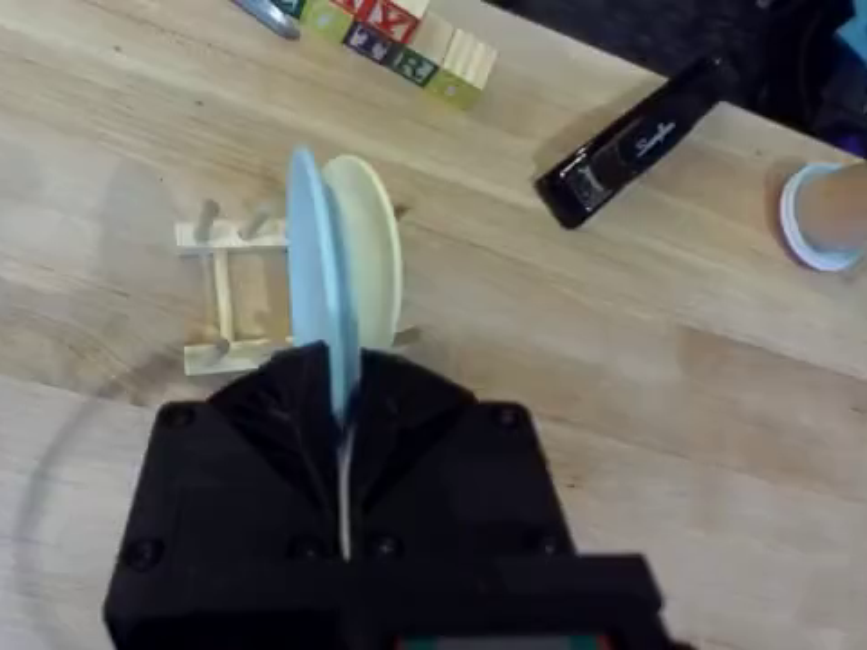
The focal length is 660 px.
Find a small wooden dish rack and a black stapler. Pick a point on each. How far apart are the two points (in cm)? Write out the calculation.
Small wooden dish rack: at (224, 309), depth ~ 36.5 cm
Black stapler: at (638, 134), depth ~ 39.3 cm
Offset across the image ~ 26.3 cm
Depth offset = 39.3 - 36.5 = 2.8 cm
Total distance = sqrt(offset across the image**2 + depth offset**2) = sqrt(26.3**2 + 2.8**2) = 26.4 cm
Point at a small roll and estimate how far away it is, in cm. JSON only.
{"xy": [831, 206], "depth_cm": 46.0}
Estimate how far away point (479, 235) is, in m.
0.425
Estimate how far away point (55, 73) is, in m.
0.366
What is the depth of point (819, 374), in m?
0.487
